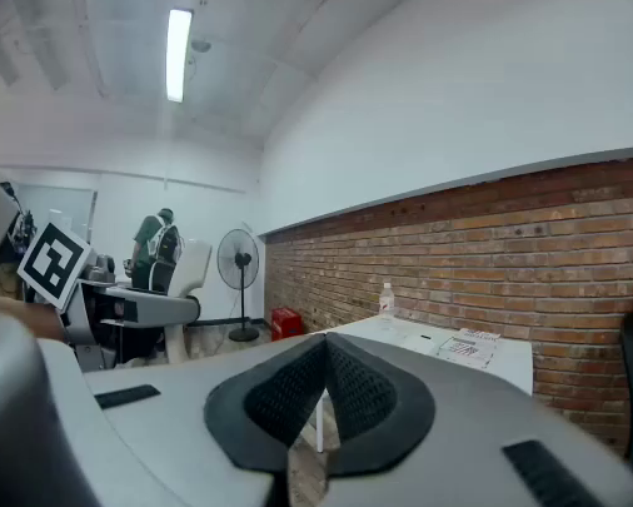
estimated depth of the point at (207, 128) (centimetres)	256
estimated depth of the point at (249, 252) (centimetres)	300
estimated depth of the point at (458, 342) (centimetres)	57
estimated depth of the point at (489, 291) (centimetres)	63
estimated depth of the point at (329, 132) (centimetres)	141
